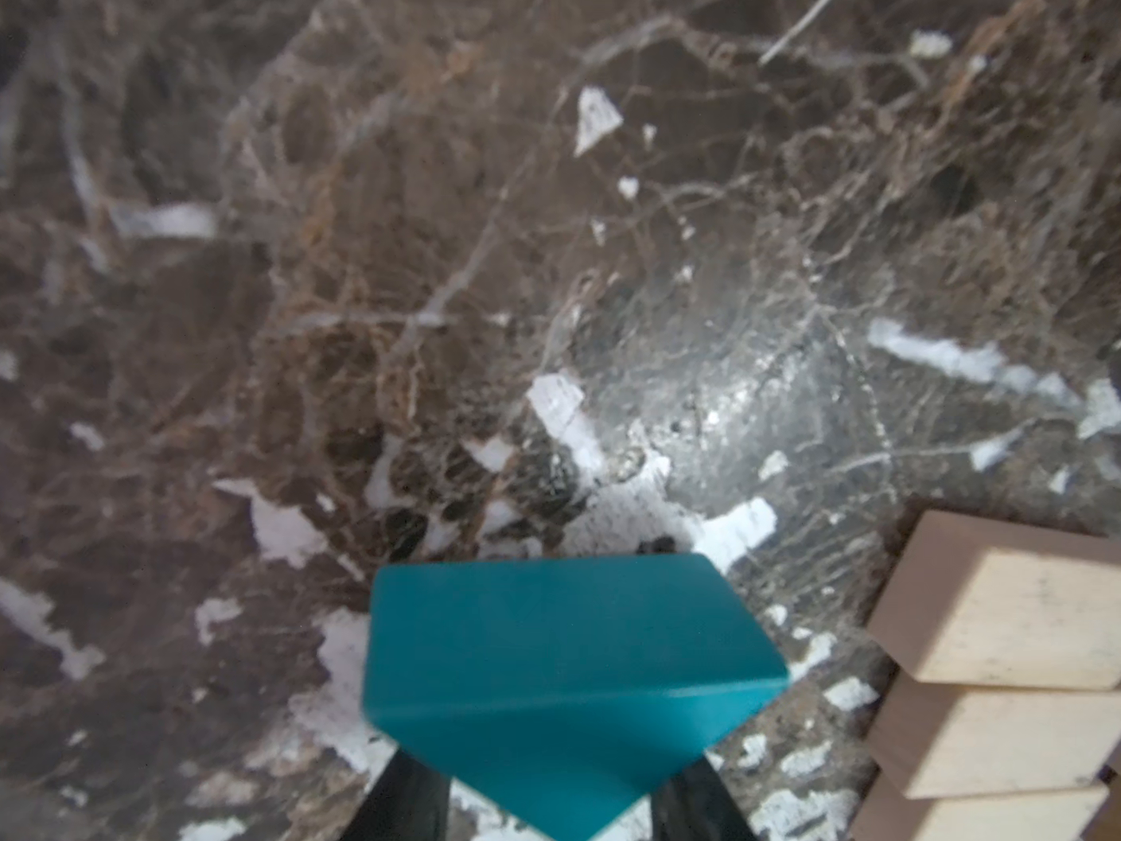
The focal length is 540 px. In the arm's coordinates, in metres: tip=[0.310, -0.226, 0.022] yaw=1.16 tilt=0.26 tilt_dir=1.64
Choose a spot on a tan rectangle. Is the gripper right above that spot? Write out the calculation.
Tan rectangle: pixel (957, 741)
Where the gripper would land: (550, 737)
Gap right in the image: about 0.089 m
Gap up in the image: about -0.018 m
Image right, in the arm's axes = (cos(yaw), sin(yaw)) = (cos(1.16), sin(1.16)) = (0.399, 0.917)
Image up, in the arm's axes = (-sin(yaw), cos(yaw)) = (-0.917, 0.399)
Move = gap right * image right + gap up * image up = 0.089 * (0.399, 0.917) + (-0.018) * (-0.917, 0.399) = (0.052, 0.074) m
Goal = tip + move = (0.310, -0.226) + (0.052, 0.074) = (0.362, -0.152) m
Distance to move = sqrt(0.052^2 + 0.074^2) = 0.090 m
Lined up (within 0.02 m)? 0.090 >= 0.02, so no
